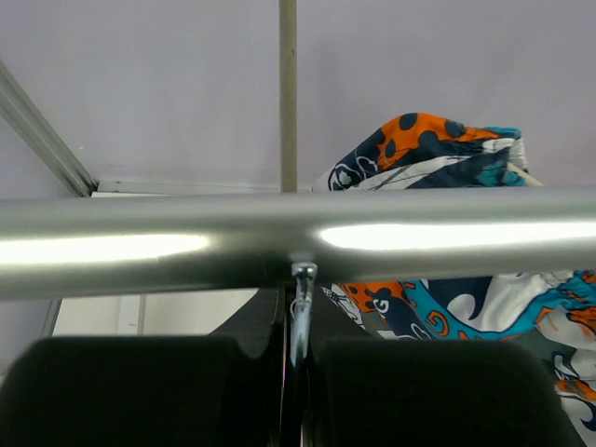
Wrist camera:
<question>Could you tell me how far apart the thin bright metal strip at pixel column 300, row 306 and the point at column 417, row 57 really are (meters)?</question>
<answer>0.437 m</answer>
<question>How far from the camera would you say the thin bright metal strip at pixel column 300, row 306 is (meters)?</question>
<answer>0.076 m</answer>
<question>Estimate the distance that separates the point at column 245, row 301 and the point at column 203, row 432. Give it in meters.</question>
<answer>0.579 m</answer>
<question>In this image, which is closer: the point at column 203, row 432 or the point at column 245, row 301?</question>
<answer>The point at column 203, row 432</answer>
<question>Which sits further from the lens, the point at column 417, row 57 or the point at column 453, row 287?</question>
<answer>The point at column 417, row 57</answer>
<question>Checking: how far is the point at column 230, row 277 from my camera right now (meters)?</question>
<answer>0.076 m</answer>
